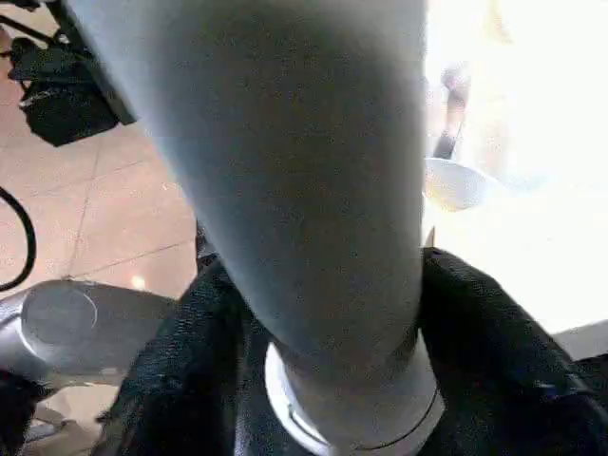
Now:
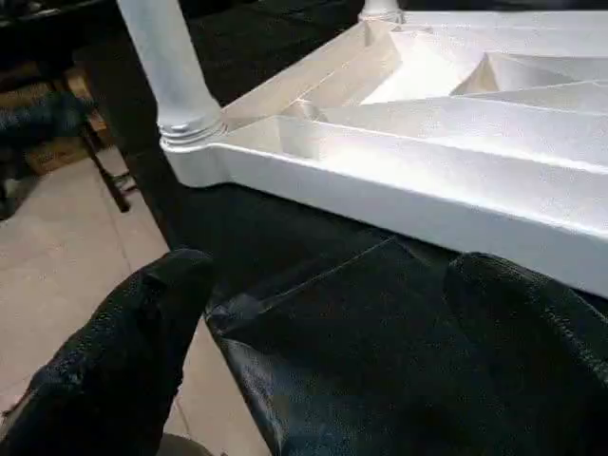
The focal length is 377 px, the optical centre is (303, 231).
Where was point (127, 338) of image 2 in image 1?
on the gripper
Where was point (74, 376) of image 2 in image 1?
on the gripper
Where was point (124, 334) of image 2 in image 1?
on the gripper
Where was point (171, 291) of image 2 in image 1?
on the gripper
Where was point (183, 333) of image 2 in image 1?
on the gripper
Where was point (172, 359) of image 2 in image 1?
on the gripper
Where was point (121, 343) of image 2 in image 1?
on the gripper
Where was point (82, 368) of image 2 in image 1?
on the gripper
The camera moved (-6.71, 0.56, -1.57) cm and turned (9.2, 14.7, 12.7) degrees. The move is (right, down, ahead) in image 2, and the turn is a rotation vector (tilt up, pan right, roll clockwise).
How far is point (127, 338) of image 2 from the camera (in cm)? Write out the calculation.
Same point in image 1: it moves with the camera, so can't triangulate
Estimated depth: about 6.7 cm
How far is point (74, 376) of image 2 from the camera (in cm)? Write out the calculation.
Same point in image 1: it moves with the camera, so can't triangulate
Estimated depth: about 5.7 cm
